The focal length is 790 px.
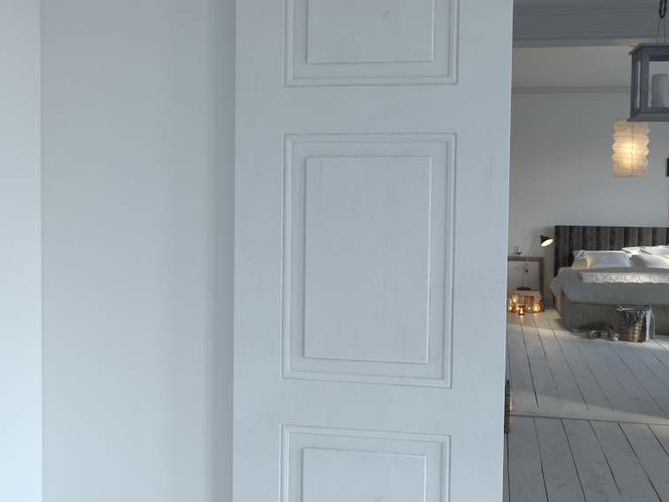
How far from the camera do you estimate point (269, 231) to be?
1.94 metres

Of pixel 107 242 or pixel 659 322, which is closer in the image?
pixel 107 242

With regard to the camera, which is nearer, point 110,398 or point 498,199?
point 498,199

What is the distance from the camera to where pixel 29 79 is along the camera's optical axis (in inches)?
81.6

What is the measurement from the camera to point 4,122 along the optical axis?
1.97m

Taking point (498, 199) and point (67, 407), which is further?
point (67, 407)

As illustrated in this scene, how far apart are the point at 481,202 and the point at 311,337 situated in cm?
53

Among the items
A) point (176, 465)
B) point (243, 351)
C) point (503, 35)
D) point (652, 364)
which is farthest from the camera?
point (652, 364)

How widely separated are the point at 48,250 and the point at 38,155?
25 cm

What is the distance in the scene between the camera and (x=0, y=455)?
2.00 m

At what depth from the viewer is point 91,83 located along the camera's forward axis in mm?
2092

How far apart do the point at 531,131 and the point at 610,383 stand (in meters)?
5.06

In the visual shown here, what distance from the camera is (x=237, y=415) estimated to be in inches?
78.2

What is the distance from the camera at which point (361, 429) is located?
6.33ft

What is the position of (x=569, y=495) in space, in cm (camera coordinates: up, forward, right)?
(-111, 359, 107)

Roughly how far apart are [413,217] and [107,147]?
85 cm

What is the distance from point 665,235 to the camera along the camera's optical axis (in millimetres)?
9778

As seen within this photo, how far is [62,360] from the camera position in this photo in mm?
2157

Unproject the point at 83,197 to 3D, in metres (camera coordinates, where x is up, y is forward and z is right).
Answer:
(0.14, 2.12, -0.67)

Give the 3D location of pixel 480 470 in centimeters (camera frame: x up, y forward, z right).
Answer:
(-52, 187, 35)

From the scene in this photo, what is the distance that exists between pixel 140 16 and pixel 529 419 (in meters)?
3.66

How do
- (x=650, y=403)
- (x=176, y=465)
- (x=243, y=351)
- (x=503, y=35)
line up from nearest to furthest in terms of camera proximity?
(x=503, y=35) → (x=243, y=351) → (x=176, y=465) → (x=650, y=403)

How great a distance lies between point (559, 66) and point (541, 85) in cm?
145
